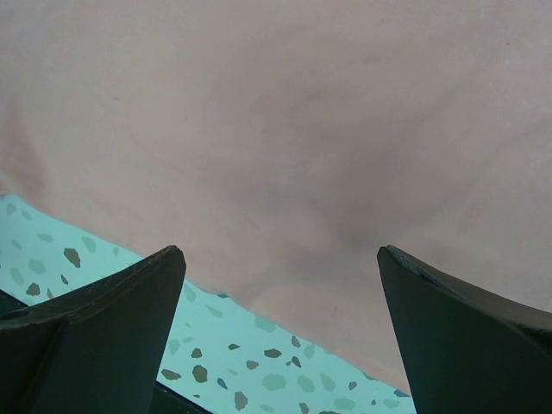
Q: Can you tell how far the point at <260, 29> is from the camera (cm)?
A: 19.2 cm.
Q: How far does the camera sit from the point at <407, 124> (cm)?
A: 18.7 cm.
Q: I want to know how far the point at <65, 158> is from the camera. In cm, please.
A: 25.5 cm.
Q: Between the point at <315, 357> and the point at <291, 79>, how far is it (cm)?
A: 19.3 cm.
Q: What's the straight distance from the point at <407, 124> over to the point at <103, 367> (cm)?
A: 17.6 cm.
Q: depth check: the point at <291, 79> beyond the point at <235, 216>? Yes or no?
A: No.
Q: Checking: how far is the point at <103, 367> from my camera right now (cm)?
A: 8.4 cm.
